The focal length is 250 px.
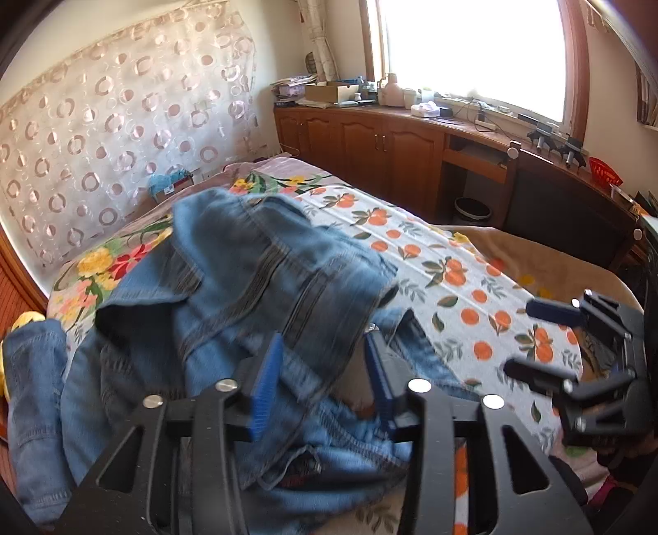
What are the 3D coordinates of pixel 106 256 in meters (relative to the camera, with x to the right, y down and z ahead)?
(-0.879, -0.080, 0.751)

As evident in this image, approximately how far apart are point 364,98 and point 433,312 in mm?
1714

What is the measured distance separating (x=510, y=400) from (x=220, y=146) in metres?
2.084

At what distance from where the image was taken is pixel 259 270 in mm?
139

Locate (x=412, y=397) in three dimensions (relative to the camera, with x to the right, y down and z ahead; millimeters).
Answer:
(28, 38, 69)

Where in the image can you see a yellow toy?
(24, 319)

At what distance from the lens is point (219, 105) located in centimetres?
146.6

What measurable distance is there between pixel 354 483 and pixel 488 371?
14.4 centimetres

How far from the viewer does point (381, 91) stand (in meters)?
1.304

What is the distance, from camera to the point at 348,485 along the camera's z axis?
0.370ft

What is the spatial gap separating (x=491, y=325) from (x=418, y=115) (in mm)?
1303

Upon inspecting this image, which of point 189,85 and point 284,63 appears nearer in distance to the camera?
point 189,85

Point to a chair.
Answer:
(567, 205)

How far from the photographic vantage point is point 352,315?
4.55 inches

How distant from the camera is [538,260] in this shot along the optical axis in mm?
521

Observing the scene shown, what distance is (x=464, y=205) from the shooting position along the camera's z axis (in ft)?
4.312

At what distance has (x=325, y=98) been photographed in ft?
4.636

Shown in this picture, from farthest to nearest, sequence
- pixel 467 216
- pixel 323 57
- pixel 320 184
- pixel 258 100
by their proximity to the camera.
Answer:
pixel 258 100 > pixel 323 57 > pixel 467 216 > pixel 320 184
